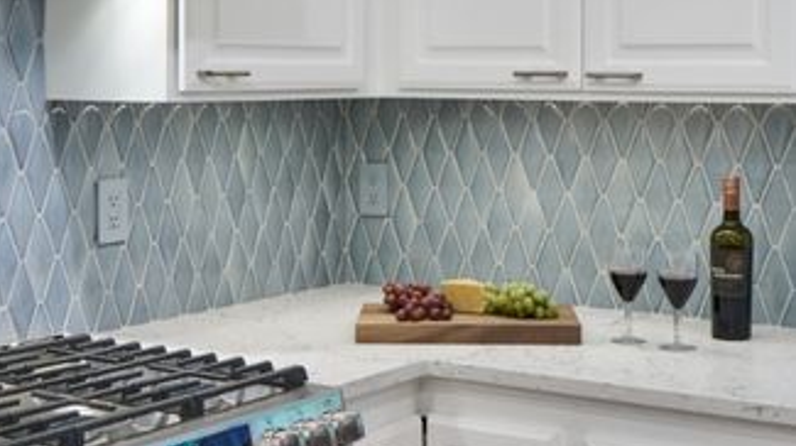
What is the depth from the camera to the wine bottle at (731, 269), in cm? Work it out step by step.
Opposite edges: (731, 174), (731, 341)
True span across the line of sight ≈ 32.2 cm
Span in pixels = 341 - 174 = 167 px
Focal length ≈ 1610 px
Distance = focal length × true span / span in pixels = 1610 × 32.2 / 167 = 310.4 cm
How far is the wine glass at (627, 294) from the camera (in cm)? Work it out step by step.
Opposite edges: (627, 247), (627, 344)
True span across the line of sight ≈ 18.6 cm
Span in pixels = 344 - 247 = 97 px
Distance = focal length × true span / span in pixels = 1610 × 18.6 / 97 = 308.7 cm
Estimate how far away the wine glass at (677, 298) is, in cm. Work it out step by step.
Opposite edges: (677, 256), (677, 351)
True span across the line of sight ≈ 17.6 cm
Span in pixels = 351 - 256 = 95 px
Distance = focal length × true span / span in pixels = 1610 × 17.6 / 95 = 298.3 cm
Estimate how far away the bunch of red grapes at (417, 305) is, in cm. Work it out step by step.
Opposite edges: (382, 303), (451, 304)
True span across the line of sight ≈ 13.6 cm
Span in pixels = √((451 - 382)² + (304 - 303)²) = 69 px
Distance = focal length × true span / span in pixels = 1610 × 13.6 / 69 = 317.3 cm
